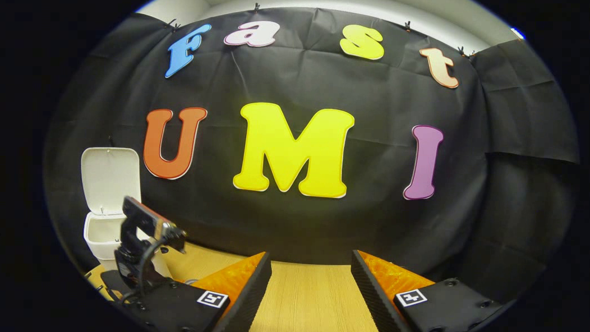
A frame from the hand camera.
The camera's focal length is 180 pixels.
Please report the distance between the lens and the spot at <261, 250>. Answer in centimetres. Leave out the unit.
63.7
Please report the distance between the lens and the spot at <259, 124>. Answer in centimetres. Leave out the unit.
59.8
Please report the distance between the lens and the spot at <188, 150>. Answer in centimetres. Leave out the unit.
61.9
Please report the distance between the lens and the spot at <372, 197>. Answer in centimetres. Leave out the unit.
57.2
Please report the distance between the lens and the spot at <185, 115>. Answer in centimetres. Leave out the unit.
62.9
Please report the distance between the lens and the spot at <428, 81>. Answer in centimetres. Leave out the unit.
54.8
